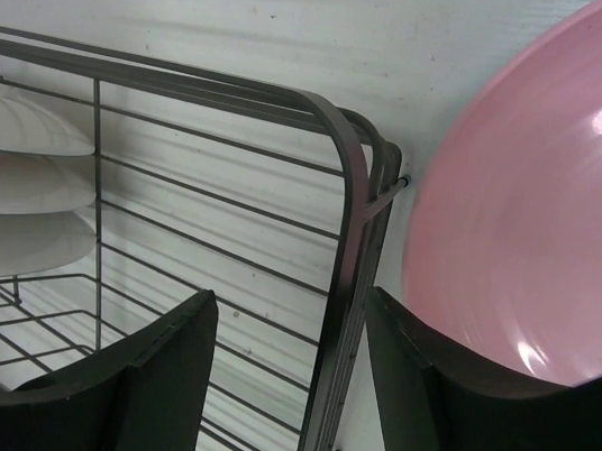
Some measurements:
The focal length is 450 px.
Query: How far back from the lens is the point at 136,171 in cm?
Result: approx. 27.3 cm
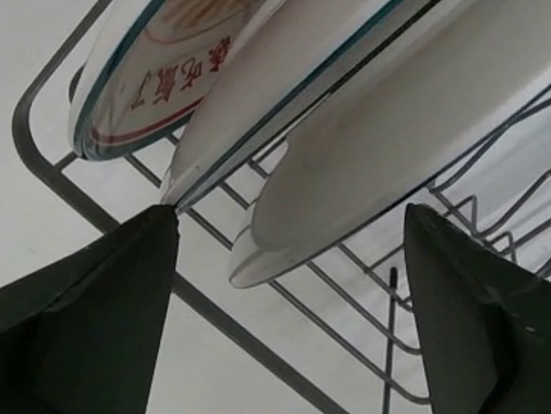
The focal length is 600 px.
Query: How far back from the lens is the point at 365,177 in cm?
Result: approx. 12.6 cm
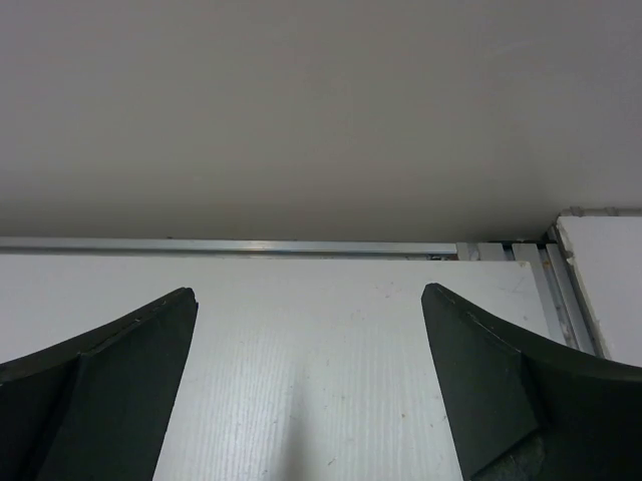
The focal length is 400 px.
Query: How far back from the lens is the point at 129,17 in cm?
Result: approx. 22.0 cm
